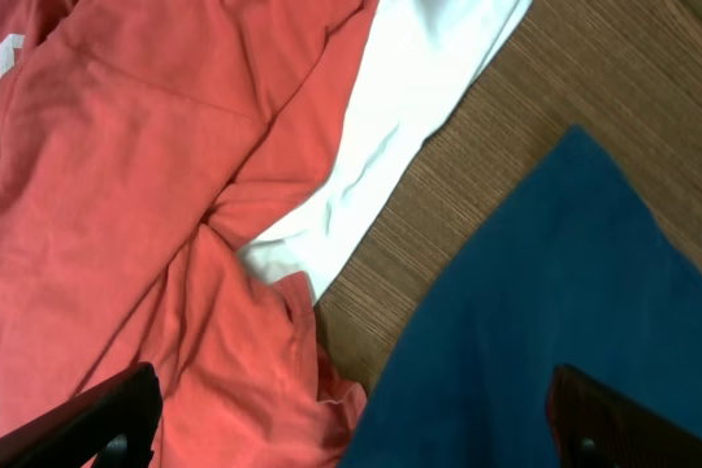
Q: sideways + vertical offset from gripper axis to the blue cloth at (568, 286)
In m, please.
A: 0.135 m right and 0.073 m down
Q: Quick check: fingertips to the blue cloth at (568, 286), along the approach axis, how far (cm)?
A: ~15.3 cm
